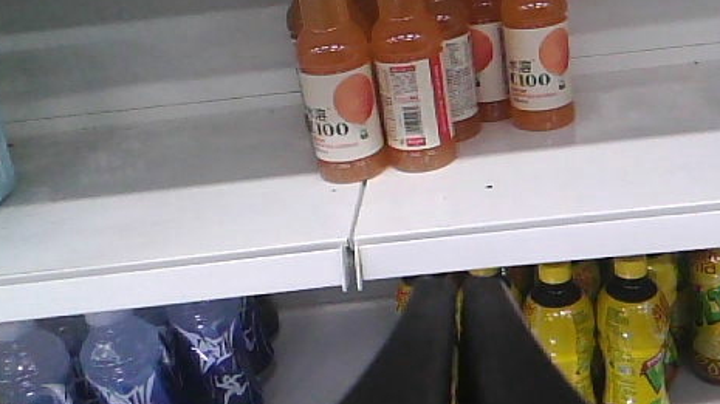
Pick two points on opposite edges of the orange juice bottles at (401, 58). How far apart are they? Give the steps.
Actual span ~ 5.8 cm
Edges: (374, 62), (440, 53)
Apparent span = sqrt((440 - 374)**2 + (62 - 53)**2) = 67 px
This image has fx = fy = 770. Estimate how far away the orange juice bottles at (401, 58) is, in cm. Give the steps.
Distance = focal length * actual span / apparent span = 770 * 5.8 / 67 = 66.7 cm
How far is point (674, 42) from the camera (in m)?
0.885
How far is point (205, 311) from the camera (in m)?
0.790
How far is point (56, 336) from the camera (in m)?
0.741
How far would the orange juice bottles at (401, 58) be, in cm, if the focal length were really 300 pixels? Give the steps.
Distance = focal length * actual span / apparent span = 300 * 5.8 / 67 = 26.0 cm
